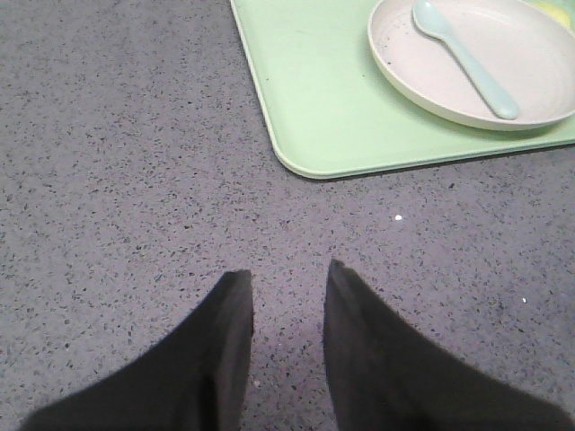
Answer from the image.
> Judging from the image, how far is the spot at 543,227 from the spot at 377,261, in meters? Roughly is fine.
approximately 0.12 m
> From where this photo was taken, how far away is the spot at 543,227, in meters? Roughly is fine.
approximately 0.31 m
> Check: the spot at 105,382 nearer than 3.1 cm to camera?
no
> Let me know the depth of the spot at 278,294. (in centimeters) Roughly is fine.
approximately 27 cm
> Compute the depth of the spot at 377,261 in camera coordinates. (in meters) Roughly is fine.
approximately 0.28 m
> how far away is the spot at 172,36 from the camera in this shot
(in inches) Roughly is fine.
approximately 16 in
